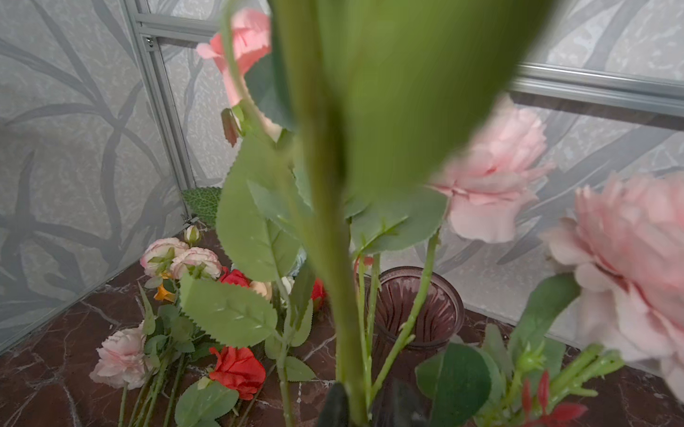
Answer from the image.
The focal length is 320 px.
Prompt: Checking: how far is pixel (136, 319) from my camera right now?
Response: Around 56.8 cm.

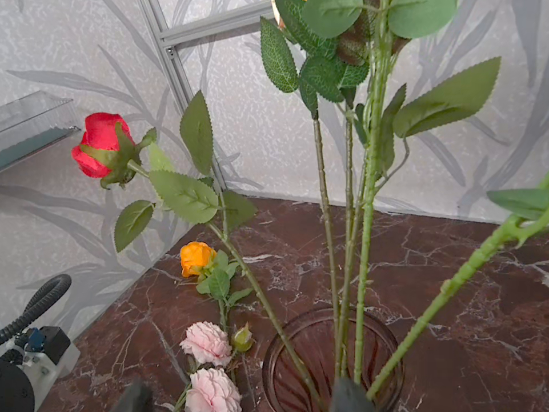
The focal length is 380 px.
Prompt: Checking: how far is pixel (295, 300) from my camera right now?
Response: Around 64.3 cm.

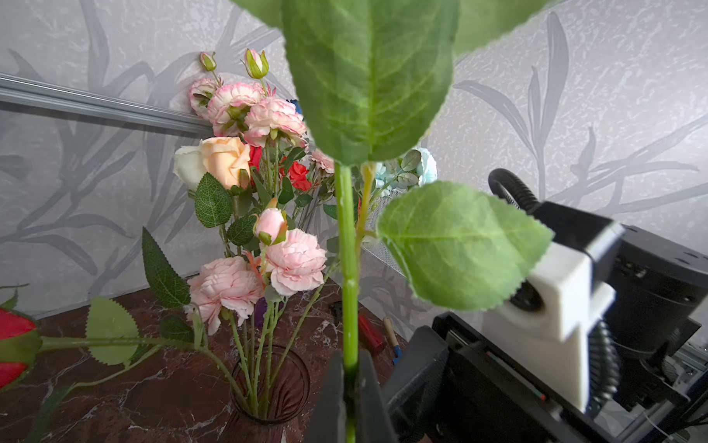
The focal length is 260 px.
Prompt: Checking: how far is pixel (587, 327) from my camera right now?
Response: Around 9.6 cm.

